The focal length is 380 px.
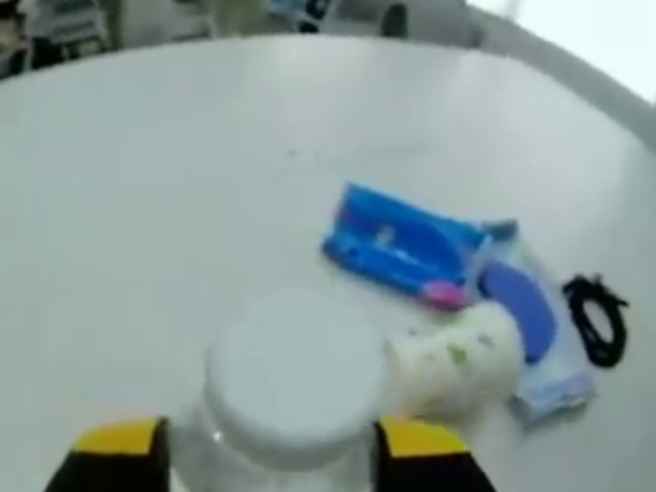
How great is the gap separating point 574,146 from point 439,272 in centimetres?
77.3

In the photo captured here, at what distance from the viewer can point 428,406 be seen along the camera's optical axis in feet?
0.69

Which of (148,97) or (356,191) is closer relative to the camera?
(356,191)

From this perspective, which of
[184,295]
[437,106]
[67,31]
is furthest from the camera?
[67,31]

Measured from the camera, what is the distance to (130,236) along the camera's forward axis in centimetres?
30.6

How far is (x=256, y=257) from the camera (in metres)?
0.32

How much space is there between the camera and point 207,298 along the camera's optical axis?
0.906 ft

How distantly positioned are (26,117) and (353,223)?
531 millimetres

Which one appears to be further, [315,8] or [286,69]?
[315,8]

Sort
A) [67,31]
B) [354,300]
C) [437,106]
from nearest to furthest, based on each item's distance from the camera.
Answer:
1. [354,300]
2. [437,106]
3. [67,31]

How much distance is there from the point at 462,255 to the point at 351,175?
0.599 ft

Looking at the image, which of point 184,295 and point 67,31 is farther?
point 67,31

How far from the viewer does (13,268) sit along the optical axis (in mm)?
248

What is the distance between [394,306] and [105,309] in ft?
0.75

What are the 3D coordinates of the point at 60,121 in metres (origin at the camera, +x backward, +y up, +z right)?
(-0.437, 0.191, -0.381)

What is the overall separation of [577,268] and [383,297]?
0.29 metres

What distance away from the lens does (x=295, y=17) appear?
234.5cm

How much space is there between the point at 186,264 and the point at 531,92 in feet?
4.31

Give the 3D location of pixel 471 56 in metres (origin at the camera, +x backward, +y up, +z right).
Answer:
(-1.349, 0.761, 0.611)

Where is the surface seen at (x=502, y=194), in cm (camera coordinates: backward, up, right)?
(-49.4, 7.2, 24.6)

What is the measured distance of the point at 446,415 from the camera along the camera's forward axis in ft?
0.80

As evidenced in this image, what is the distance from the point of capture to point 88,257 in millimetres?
278

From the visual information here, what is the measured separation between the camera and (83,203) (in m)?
0.32
